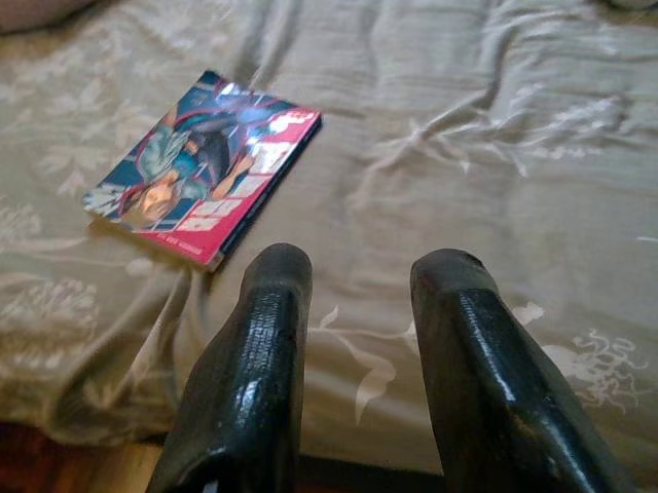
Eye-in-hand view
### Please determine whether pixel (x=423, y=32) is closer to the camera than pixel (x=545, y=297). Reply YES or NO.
NO

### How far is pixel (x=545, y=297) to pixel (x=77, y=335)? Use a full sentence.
A string stretched from pixel (x=545, y=297) to pixel (x=77, y=335) would measure 0.40 m.

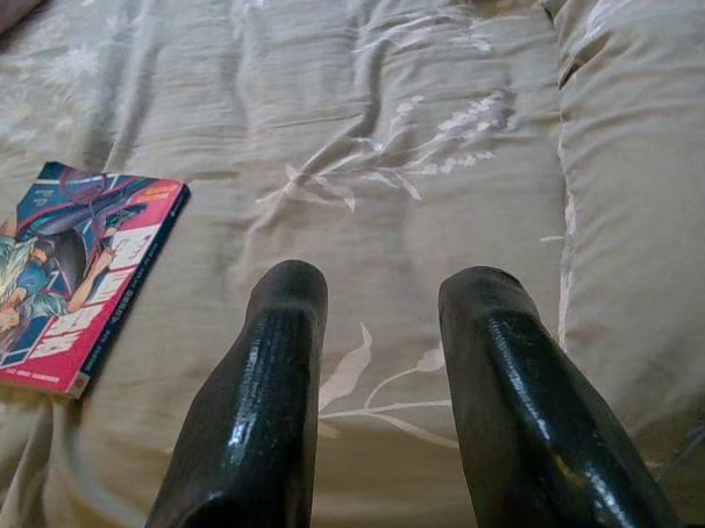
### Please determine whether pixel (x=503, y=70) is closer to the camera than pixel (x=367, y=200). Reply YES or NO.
NO

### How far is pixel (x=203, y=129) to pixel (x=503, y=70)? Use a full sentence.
A string stretched from pixel (x=203, y=129) to pixel (x=503, y=70) would measure 0.33 m.

